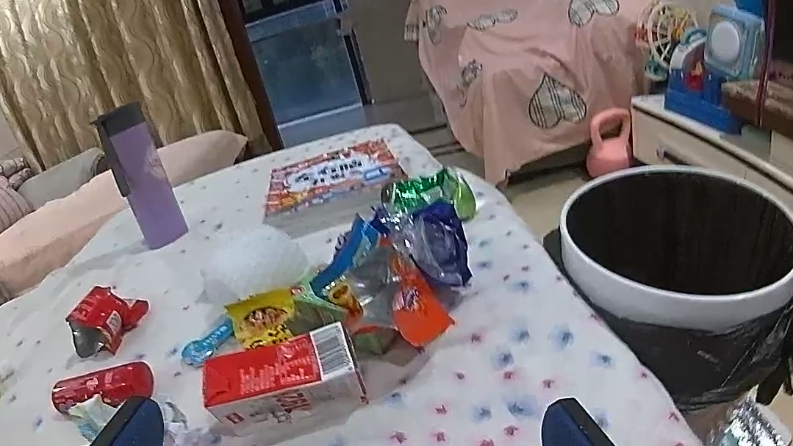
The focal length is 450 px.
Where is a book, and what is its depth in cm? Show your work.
Pixel: (331, 186)
Endpoints: (265, 209), (400, 166)
Size in the image = √((400 - 265)² + (209 - 166)²) = 142 px
Actual size ≈ 16.1 cm
Distance = focal length × actual size / size in the image = 450 × 16.1 / 142 = 51.0 cm
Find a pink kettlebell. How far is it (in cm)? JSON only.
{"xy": [608, 153], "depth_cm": 133.4}
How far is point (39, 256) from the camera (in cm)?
145.7
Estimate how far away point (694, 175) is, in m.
0.312
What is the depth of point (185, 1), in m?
1.914
